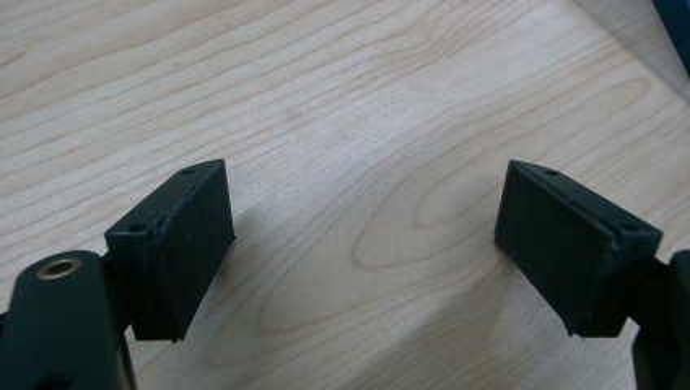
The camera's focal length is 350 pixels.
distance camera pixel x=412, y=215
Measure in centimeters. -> Around 10.5 centimeters.
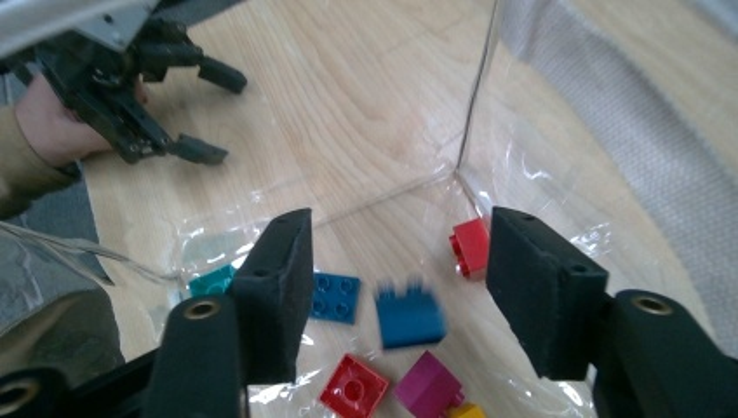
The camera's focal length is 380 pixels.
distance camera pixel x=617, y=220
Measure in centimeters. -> Around 26.9 centimeters.
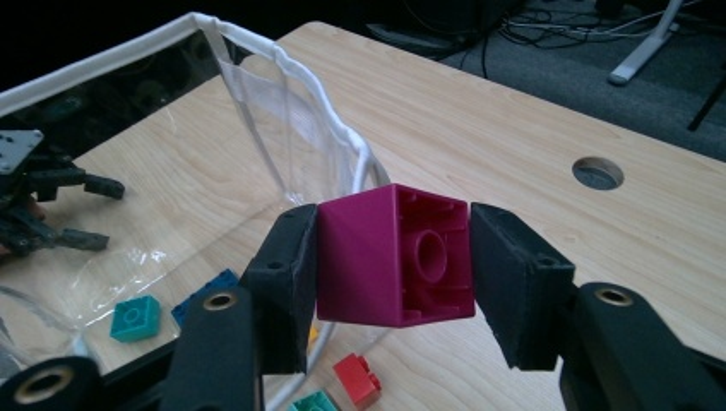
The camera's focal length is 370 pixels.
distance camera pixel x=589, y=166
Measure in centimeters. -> Around 41.4 centimeters.
